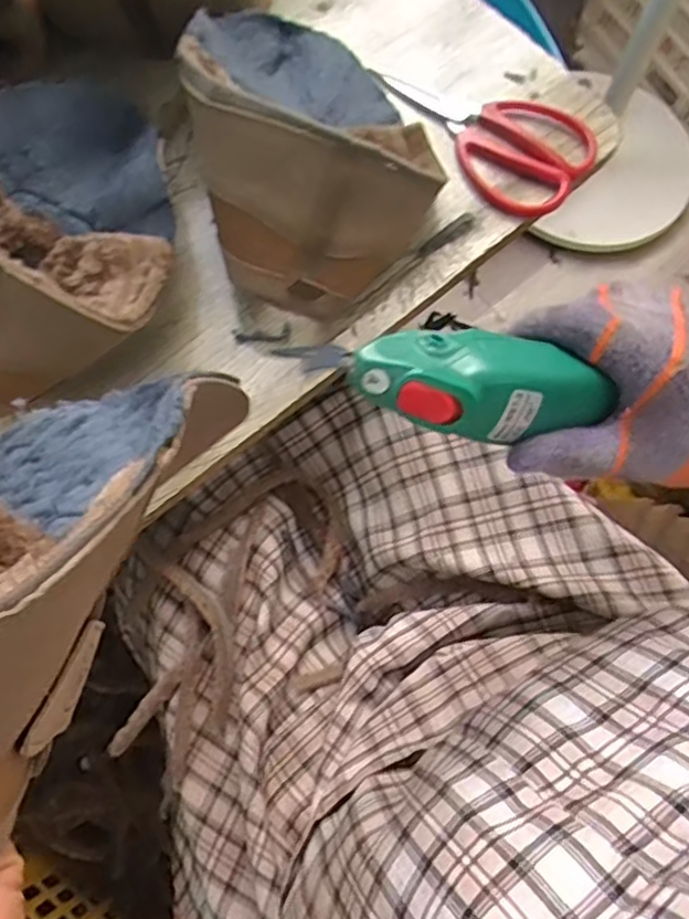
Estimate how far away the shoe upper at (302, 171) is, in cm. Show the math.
Opposite edges: (310, 29), (312, 319)
Physical span parallel to the image plane ≈ 20.1 cm
Apparent span = √((312 - 310)² + (319 - 29)²) = 290 px
Focal length ≈ 720 px
Distance from the camera = focal length × physical span / apparent span = 720 × 20.1 / 290 = 49.9 cm
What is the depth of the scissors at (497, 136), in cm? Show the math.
Opposite edges: (384, 88), (589, 127)
Physical span parallel to the image plane ≈ 16.3 cm
Apparent span = √((589 - 384)² + (127 - 88)²) = 209 px
Distance from the camera = focal length × physical span / apparent span = 720 × 16.3 / 209 = 56.2 cm
